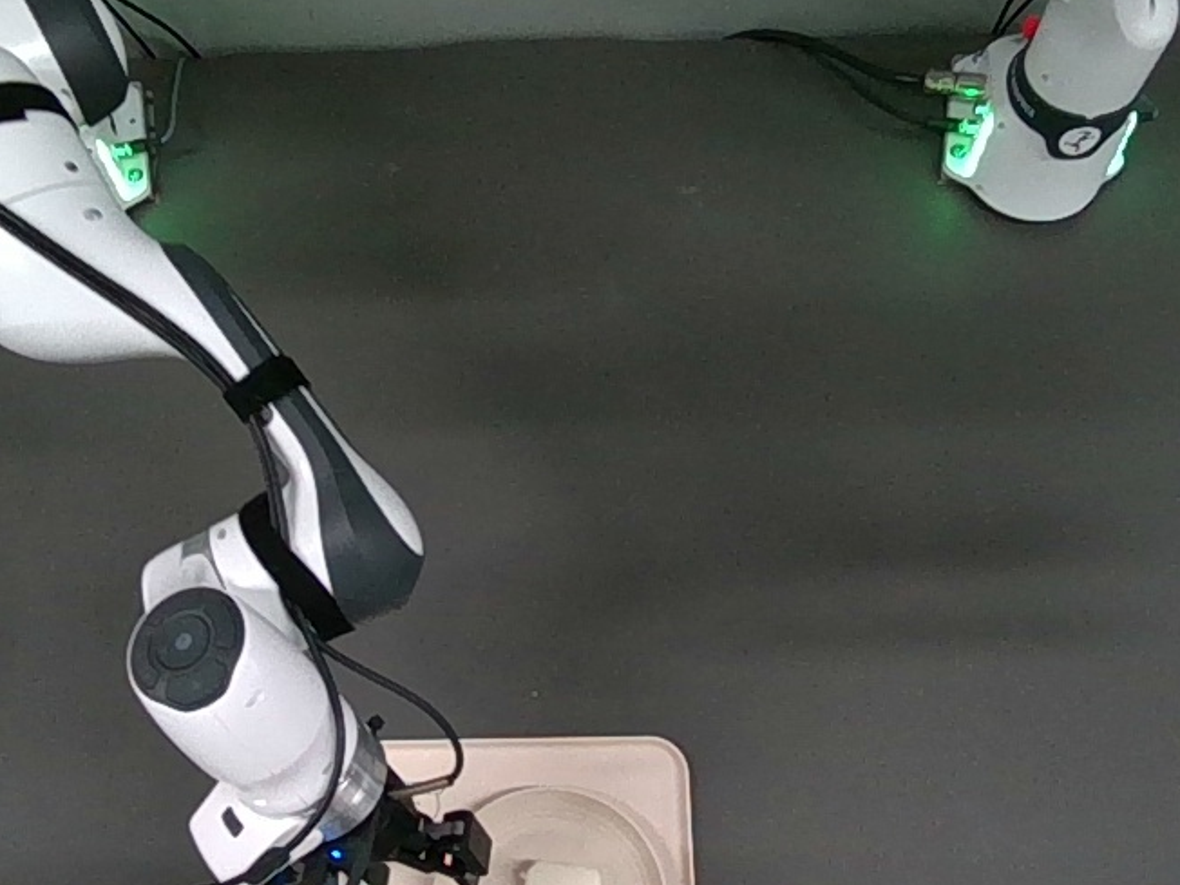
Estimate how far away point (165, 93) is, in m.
1.321
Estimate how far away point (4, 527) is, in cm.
115.6
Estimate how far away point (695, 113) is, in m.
1.281
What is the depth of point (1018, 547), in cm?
110.0
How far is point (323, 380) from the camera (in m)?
1.197
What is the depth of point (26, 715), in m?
1.086
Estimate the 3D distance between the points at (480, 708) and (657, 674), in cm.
16.4
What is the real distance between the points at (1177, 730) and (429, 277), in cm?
82.5
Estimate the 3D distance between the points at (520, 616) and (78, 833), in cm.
43.9
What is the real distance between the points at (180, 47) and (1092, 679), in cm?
117.3
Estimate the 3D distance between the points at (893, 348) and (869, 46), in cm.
38.0
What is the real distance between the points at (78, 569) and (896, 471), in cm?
79.3
